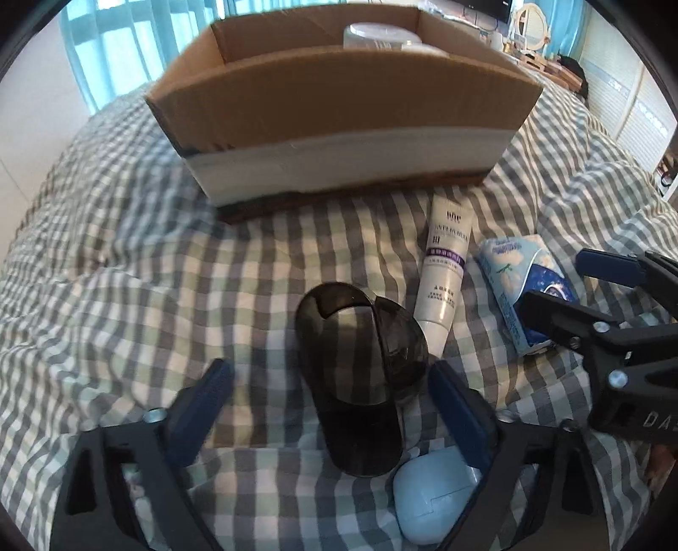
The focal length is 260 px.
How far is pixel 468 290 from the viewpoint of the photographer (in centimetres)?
14.2

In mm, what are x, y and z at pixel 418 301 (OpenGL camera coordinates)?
(48, -6, -134)

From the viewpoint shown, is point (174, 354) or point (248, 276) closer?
point (174, 354)

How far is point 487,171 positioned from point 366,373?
17.9 centimetres

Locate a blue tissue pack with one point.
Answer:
[526, 288]

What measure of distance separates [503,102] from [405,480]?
0.678ft

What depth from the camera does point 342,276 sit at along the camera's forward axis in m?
0.150

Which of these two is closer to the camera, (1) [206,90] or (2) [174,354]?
(1) [206,90]

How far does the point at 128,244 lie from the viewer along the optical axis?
142mm

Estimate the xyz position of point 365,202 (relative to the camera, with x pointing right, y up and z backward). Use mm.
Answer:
(25, 60, -171)

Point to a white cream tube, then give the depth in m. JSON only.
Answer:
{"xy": [445, 271], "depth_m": 0.136}

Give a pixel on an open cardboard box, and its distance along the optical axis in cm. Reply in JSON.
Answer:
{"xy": [339, 106], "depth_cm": 9.7}

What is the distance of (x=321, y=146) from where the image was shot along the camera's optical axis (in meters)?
0.118

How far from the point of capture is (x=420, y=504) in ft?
0.259

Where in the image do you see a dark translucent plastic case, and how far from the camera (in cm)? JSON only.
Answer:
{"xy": [360, 373], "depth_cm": 12.3}

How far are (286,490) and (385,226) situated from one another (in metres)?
0.159

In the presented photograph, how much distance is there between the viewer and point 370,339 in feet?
0.420

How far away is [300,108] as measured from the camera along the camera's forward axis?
0.309 feet

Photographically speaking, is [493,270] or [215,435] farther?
[493,270]

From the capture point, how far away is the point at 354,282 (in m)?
0.147

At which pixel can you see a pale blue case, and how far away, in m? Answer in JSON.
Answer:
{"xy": [436, 496], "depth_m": 0.080}

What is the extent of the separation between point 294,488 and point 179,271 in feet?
0.419
